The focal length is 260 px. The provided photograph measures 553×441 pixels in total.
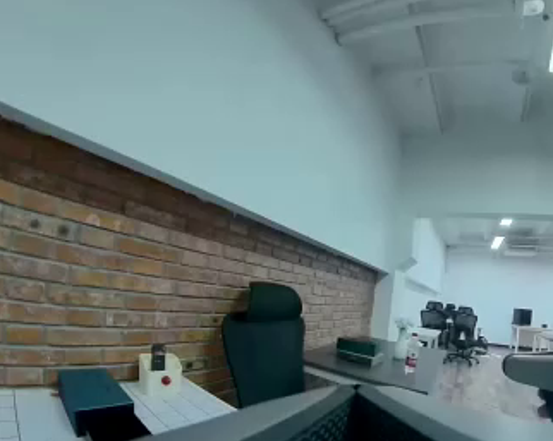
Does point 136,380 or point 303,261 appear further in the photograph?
point 303,261

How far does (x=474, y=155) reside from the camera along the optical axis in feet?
7.289

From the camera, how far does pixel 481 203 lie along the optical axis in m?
2.045

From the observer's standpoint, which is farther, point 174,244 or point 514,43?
point 514,43

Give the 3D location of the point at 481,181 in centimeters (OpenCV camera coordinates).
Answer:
(203.4, -47.8, 210.3)

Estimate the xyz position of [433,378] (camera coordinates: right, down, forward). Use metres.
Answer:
(0.773, 0.819, 1.010)

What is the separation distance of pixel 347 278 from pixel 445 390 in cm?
236.2

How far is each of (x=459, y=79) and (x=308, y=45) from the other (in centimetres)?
165.2

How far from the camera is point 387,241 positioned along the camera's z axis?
7.720ft

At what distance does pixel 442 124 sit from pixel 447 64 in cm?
91.0

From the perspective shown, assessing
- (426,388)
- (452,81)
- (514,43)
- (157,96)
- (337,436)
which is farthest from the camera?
(452,81)

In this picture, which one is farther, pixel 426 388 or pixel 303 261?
pixel 303 261

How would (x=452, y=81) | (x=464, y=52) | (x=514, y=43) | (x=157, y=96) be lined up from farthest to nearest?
1. (x=452, y=81)
2. (x=464, y=52)
3. (x=514, y=43)
4. (x=157, y=96)

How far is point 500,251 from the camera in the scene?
14.860 feet

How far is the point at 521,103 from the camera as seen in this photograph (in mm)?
1778

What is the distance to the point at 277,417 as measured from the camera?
75 millimetres

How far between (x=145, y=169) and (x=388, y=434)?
0.880m

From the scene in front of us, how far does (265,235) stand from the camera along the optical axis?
1316 mm

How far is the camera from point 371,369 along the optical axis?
117.9cm

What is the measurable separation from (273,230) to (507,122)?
280.9cm

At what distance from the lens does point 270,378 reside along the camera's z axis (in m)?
1.038

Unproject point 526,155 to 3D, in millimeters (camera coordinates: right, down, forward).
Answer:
(2462, -789, 1855)

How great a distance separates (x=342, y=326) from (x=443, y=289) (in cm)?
493.3
